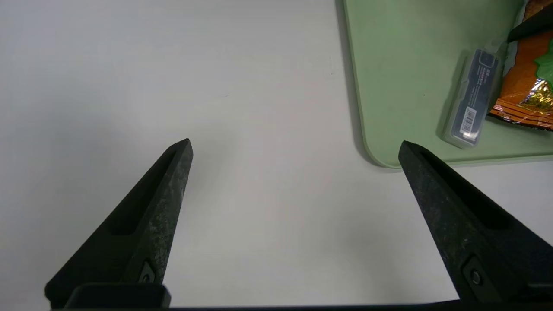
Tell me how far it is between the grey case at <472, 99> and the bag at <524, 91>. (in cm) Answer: 4.9 centimetres or so.
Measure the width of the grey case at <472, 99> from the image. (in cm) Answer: Roughly 3.8 centimetres.
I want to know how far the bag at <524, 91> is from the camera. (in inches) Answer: I'd estimate 12.0 inches.
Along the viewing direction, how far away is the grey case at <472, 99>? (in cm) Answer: The depth is 31.9 centimetres.
